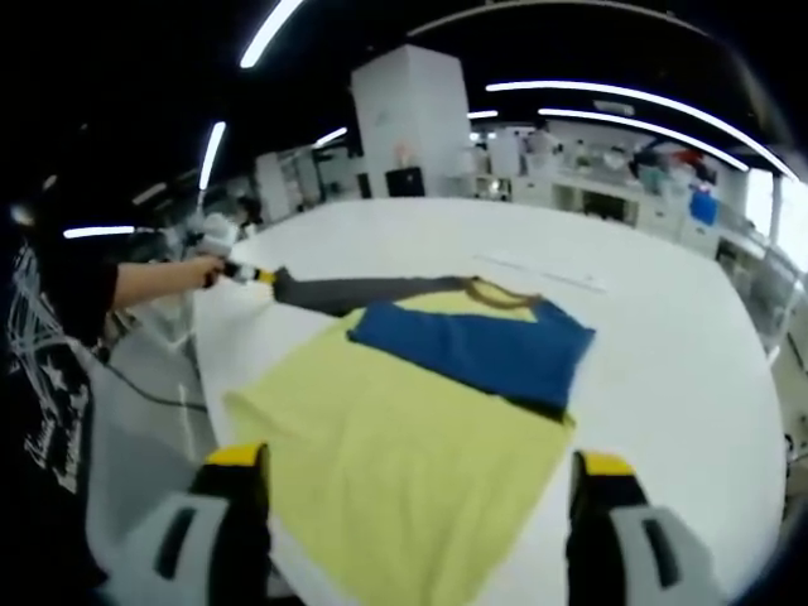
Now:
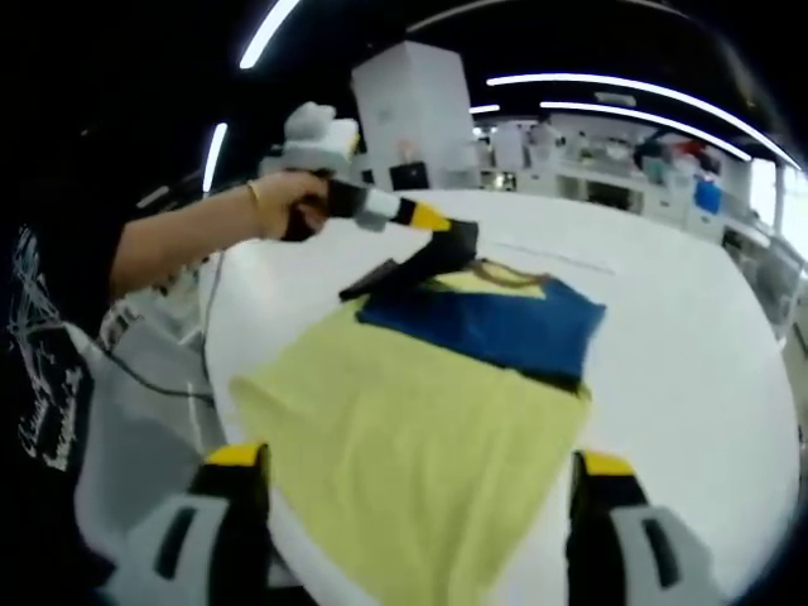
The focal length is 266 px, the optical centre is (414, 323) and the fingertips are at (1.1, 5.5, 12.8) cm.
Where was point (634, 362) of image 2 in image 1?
[620, 388]
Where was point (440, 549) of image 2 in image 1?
[424, 564]
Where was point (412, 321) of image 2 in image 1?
[401, 342]
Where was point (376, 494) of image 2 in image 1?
[364, 511]
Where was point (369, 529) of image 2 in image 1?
[357, 543]
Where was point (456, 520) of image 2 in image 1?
[440, 539]
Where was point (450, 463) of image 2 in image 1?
[435, 485]
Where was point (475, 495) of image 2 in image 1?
[458, 515]
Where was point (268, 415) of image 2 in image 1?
[260, 430]
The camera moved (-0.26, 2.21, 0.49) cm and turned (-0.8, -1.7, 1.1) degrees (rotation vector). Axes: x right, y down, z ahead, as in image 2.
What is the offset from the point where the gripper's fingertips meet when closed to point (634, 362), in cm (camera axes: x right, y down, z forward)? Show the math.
Same point in image 1: (620, 388)
Lens distortion: too large to triangulate
Estimated depth ≈ 21.6 cm
Right of the camera ≈ 24.1 cm
Down from the camera ≈ 4.3 cm
From the fingertips = (right, down, depth) − fingertips = (24.1, 4.3, 21.6) − (1.1, 5.5, 12.8) = (23.0, -1.2, 8.8) cm
Between the fingers? no
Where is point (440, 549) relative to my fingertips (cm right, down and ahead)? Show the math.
Same point in image 1: (424, 564)
Lens distortion: too large to triangulate
Estimated depth ≈ 12.8 cm
Right of the camera ≈ 1.7 cm
Down from the camera ≈ 14.9 cm
From the fingertips = (right, down, depth) − fingertips = (1.7, 14.9, 12.8) − (1.1, 5.5, 12.8) = (0.6, 9.4, 0.0) cm
Between the fingers? no
